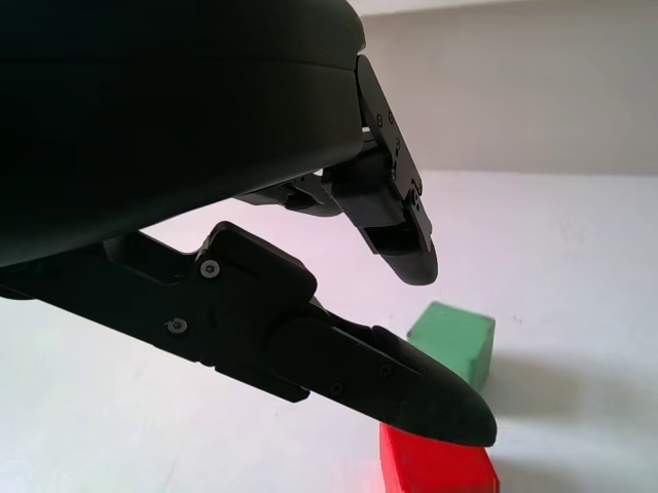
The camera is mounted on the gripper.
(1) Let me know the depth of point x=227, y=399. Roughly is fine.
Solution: About 11 inches
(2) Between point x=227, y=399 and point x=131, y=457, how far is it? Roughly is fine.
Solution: About 3 inches
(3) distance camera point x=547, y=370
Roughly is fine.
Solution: About 11 inches
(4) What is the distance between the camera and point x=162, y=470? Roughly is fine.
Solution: About 10 inches
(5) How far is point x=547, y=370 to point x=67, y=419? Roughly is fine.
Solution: About 13 inches
